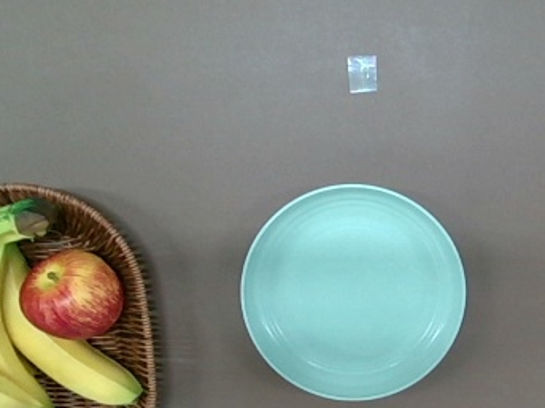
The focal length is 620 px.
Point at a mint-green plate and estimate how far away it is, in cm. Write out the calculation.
Position in the image: (351, 281)
Opposite edges: (242, 292), (464, 292)
Span in the image = 464 - 242 = 222 px
Actual span ≈ 19.7 cm
Distance from the camera = focal length · actual span / span in the image = 620 · 19.7 / 222 = 55.0 cm
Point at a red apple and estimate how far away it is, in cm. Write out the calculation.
Position in the image: (73, 294)
Opposite edges: (29, 273), (117, 317)
Span in the image = √((117 - 29)² + (317 - 273)²) = 98 px
Actual span ≈ 7.7 cm
Distance from the camera = focal length · actual span / span in the image = 620 · 7.7 / 98 = 48.7 cm
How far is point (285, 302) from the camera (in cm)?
56.3
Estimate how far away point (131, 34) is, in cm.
51.7
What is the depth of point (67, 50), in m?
0.519
